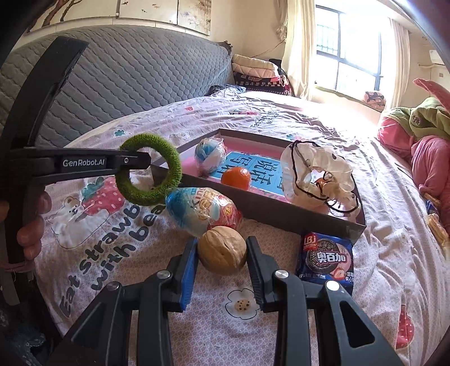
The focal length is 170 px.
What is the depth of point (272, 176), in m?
0.274
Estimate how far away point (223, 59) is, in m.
1.303
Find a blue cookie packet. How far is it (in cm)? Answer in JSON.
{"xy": [326, 258], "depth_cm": 12.8}
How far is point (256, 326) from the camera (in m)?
0.110
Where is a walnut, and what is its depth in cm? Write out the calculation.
Pixel: (222, 252)
Opposite edges: (222, 225), (222, 275)
Size in the image = 275 − 225 = 50 px
Real size ≈ 3.2 cm
Depth = focal length × real size ÷ size in the image = 170 × 3.2 ÷ 50 = 10.9 cm
